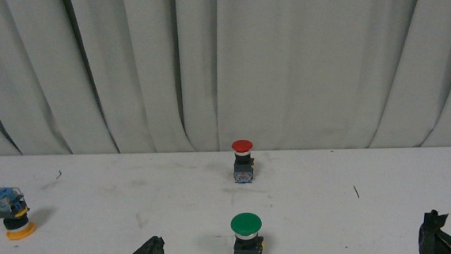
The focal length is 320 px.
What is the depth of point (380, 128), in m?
0.661
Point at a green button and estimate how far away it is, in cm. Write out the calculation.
Pixel: (245, 224)
Edges: (231, 224), (261, 224)
Span in the image = 261 - 231 = 30 px
Actual span: about 3.6 cm
Depth = focal length * actual span / span in the image = 320 * 3.6 / 30 = 38.4 cm
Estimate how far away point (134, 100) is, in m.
0.621
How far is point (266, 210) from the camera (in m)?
0.523
